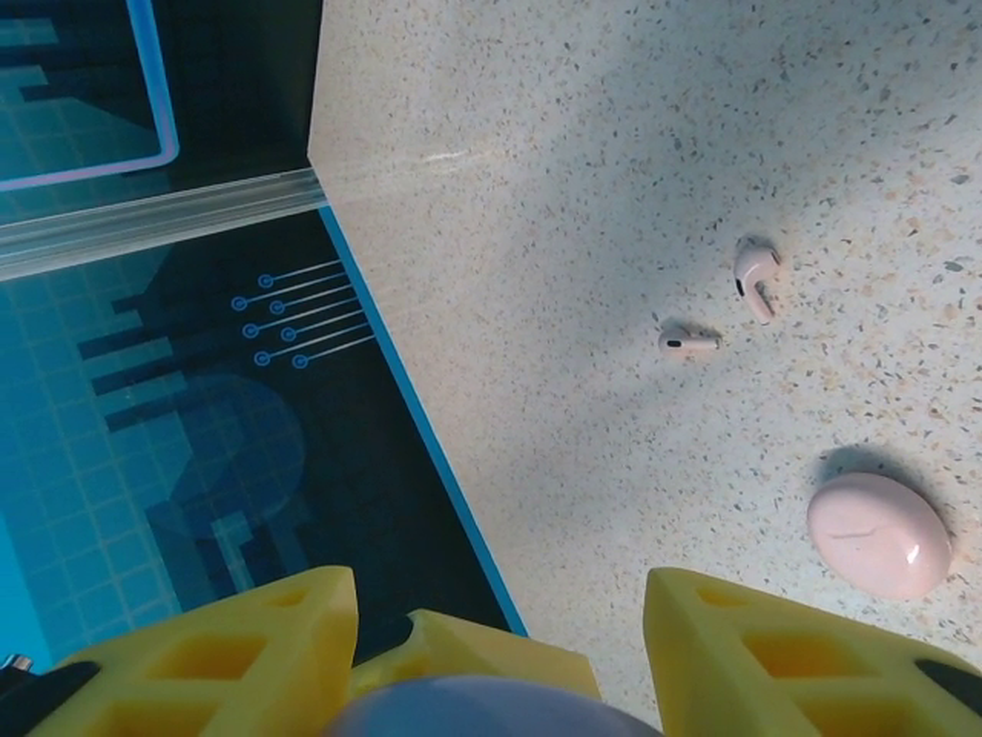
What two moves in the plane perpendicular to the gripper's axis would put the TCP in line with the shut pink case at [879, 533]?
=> It's 139 millimetres right and 76 millimetres down in the gripper's frame.
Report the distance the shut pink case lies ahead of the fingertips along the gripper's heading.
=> About 102 millimetres.
